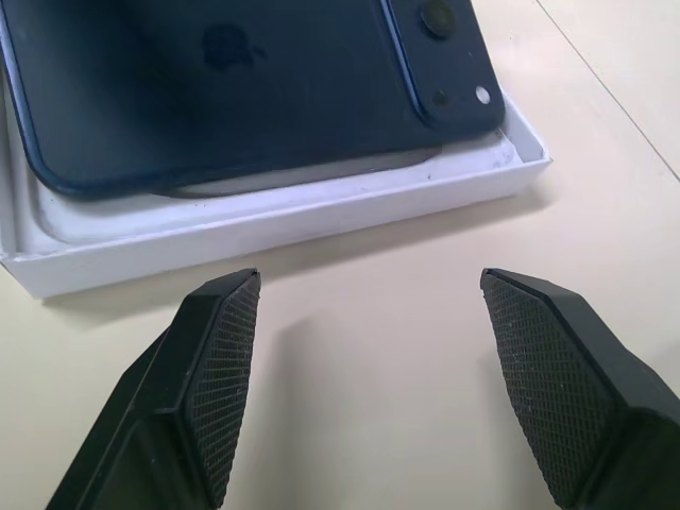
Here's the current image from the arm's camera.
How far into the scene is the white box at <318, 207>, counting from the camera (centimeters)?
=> It's roughly 12 cm from the lens.
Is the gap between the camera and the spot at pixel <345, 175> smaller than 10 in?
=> yes
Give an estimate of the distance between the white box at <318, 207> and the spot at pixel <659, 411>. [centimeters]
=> They're about 9 cm apart.
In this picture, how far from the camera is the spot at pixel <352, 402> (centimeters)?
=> Somewhere near 12 cm.
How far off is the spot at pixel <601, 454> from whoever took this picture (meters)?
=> Looks like 0.06 m.
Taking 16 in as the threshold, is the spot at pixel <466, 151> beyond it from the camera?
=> no
